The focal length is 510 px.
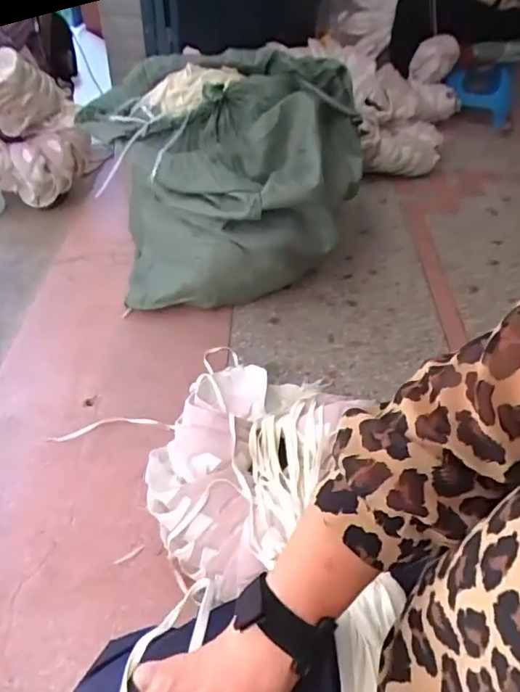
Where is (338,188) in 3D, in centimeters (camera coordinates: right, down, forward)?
(19.0, -37.8, 122.8)

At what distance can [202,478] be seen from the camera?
0.807m

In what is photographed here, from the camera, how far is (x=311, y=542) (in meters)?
0.304

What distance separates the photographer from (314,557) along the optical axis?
30.3cm

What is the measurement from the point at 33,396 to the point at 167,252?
1.522 ft

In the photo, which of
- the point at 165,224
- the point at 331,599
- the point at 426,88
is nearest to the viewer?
the point at 331,599

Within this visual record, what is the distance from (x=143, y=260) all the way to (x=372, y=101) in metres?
1.046

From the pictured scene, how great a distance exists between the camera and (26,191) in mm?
1507

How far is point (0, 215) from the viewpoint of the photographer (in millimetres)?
1569

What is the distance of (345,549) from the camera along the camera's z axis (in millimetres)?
300

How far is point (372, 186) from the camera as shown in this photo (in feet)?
5.857

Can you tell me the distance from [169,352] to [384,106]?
4.200 ft

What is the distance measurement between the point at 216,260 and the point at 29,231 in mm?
725

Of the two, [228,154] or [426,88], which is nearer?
[228,154]

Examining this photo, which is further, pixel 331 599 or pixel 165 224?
pixel 165 224

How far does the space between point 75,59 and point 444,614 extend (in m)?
2.072

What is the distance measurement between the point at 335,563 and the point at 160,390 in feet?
2.838

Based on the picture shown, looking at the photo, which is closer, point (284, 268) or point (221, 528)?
point (221, 528)

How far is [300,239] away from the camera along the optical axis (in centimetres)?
113.7

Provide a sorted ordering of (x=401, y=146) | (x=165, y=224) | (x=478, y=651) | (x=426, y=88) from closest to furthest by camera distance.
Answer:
(x=478, y=651), (x=165, y=224), (x=401, y=146), (x=426, y=88)

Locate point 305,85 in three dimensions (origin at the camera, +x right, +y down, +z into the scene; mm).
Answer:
(111, -635, 1243)

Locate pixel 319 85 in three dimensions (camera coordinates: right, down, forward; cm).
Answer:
(14.8, -64.2, 125.8)

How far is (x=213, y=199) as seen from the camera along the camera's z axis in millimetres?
1138
